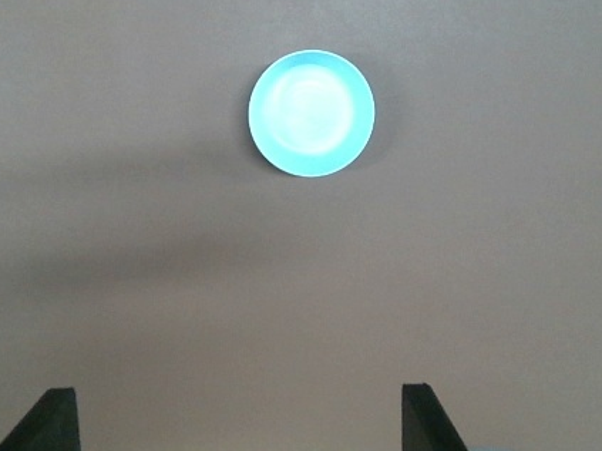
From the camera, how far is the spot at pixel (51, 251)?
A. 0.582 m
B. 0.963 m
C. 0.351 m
A
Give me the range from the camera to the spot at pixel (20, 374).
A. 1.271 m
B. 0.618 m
B
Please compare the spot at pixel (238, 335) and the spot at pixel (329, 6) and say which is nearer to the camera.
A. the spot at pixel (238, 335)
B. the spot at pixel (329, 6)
B
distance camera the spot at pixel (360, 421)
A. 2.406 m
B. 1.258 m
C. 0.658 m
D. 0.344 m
C
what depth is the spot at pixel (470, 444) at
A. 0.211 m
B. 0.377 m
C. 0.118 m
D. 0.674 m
D
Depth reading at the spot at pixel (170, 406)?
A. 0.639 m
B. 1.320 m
A
